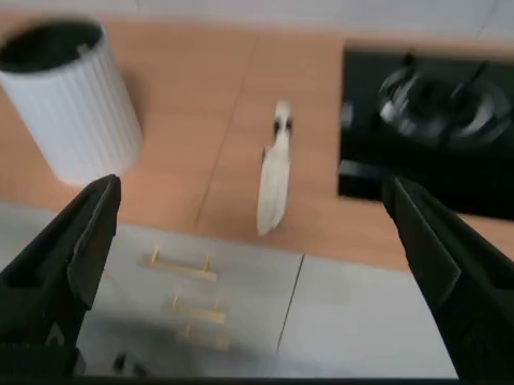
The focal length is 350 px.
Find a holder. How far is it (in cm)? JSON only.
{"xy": [70, 102], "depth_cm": 42.3}
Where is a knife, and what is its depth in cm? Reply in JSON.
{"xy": [274, 170], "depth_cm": 53.7}
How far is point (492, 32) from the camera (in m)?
0.76
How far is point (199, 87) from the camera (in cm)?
69.6
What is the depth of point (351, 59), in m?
0.72
